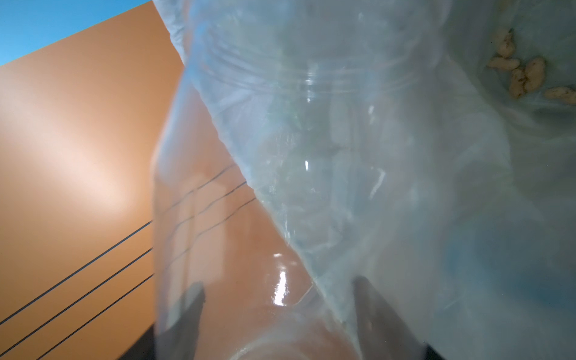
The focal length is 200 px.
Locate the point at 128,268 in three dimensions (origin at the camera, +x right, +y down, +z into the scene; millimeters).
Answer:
(-237, 123, 296)

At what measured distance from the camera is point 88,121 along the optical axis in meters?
0.222

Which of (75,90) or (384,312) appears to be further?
(75,90)

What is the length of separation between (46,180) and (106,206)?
0.202 feet

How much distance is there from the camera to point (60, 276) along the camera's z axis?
0.258 m

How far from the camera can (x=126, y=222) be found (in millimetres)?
274

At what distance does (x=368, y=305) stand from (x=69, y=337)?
0.435 m

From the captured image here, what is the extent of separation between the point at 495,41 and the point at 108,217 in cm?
49.1

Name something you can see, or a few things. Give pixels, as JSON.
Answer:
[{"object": "crumpled liner", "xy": [437, 218]}, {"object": "clear lidless jar", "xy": [310, 122]}]

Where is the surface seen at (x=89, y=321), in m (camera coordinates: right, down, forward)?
(-0.293, 0.195, 0.293)

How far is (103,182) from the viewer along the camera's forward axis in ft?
0.809

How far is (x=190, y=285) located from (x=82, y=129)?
206 millimetres

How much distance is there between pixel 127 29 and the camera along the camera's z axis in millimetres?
212

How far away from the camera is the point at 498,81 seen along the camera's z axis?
23.1cm

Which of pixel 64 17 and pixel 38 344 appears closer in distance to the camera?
pixel 64 17

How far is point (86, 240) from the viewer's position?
25.9cm

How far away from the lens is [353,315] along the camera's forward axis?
0.152 meters

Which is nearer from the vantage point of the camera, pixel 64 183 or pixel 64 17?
pixel 64 17
